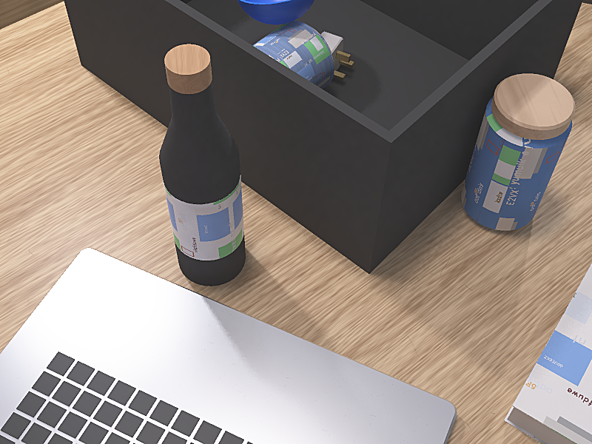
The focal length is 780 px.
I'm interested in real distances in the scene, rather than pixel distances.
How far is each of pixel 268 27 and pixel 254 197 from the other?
0.25m

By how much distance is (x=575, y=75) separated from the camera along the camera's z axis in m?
0.85

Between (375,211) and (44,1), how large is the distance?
2.104 feet

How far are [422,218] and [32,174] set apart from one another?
37.4cm

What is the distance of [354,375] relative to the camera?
61.5cm

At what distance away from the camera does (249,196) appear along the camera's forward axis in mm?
738

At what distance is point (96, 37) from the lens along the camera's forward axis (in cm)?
77.6

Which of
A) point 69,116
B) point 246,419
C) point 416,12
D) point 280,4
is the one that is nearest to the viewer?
point 246,419

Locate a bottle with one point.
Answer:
(201, 174)

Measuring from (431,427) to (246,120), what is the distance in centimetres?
29.6

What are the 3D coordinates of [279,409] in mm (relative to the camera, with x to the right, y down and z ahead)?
(-13, 144, 597)

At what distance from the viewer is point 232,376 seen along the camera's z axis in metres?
0.61

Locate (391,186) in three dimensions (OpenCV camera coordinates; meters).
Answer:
(0.074, -0.028, 0.602)

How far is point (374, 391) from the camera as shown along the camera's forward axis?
60.7 cm

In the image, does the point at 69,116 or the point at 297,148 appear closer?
the point at 297,148

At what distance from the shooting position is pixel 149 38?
702 mm

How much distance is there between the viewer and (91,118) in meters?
0.80

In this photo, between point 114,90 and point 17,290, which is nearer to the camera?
point 17,290
